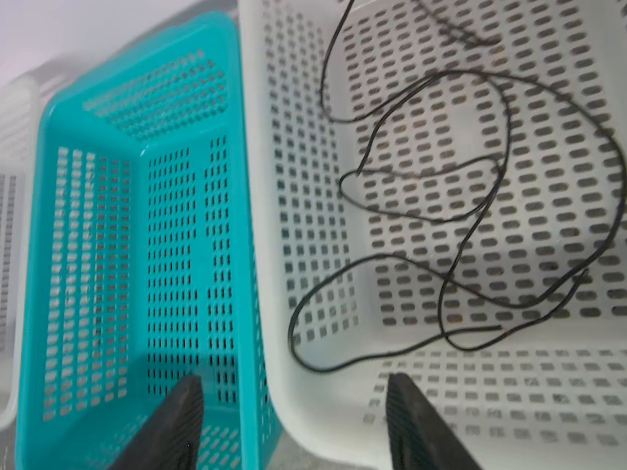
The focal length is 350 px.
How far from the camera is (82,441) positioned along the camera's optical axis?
0.345 metres

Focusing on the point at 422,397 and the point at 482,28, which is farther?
the point at 482,28

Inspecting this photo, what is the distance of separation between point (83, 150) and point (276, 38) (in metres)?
0.265

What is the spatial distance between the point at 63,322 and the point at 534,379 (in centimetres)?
39.7

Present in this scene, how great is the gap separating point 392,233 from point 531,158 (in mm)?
109

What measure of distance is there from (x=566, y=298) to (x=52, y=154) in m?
0.466

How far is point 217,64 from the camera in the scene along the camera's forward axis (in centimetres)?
28.9

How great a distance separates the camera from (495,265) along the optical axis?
25.8 centimetres

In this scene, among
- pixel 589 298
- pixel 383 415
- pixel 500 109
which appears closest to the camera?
pixel 383 415

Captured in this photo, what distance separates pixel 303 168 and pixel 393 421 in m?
0.192

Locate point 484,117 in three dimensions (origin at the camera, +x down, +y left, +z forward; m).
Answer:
(-0.085, -0.129, 0.265)

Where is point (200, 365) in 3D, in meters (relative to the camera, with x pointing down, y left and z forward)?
(0.122, 0.116, 0.365)

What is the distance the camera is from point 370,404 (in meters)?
0.219

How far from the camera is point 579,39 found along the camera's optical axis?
0.245 m

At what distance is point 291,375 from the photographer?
0.214 m

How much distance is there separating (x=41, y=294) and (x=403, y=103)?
1.236 ft

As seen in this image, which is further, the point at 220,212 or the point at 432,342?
the point at 220,212

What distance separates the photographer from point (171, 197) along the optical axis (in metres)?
0.400

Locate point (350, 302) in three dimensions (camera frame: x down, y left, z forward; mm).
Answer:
(46, -27, 276)

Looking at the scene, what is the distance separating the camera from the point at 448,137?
27.2 cm

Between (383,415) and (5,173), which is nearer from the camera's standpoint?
(383,415)

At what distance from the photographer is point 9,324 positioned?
50.9 cm

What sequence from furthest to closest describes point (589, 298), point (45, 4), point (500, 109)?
point (45, 4) → point (500, 109) → point (589, 298)
